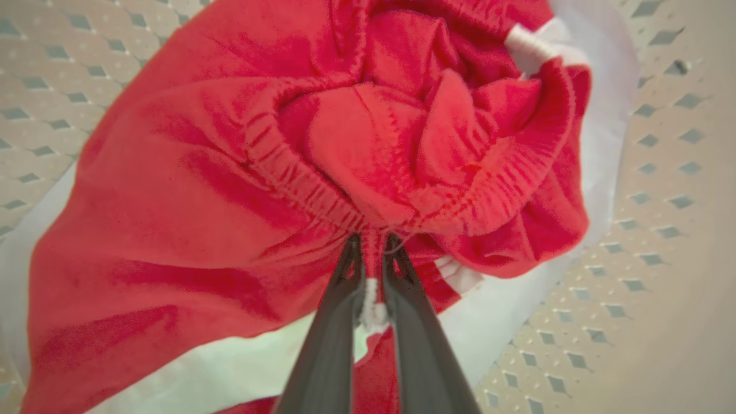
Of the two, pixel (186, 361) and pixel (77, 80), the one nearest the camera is pixel (77, 80).
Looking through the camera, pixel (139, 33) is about 11.1 centimeters away.
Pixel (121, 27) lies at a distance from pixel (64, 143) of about 5.6 centimeters.
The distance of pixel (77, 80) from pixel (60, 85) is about 0.6 centimeters.
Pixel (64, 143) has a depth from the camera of 11.5 centimeters.
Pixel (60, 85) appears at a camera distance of 10.0 centimeters.
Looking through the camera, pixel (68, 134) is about 11.4 centimeters away.
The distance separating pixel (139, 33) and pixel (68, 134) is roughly 5.3 centimeters.
